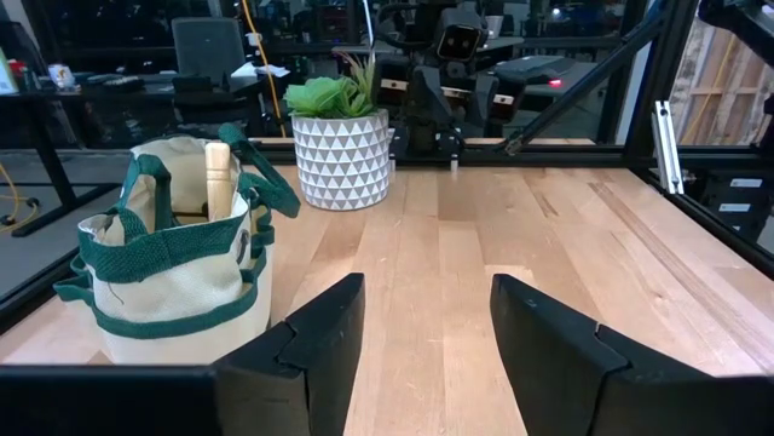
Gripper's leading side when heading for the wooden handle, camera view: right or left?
left
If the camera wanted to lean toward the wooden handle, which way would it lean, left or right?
left
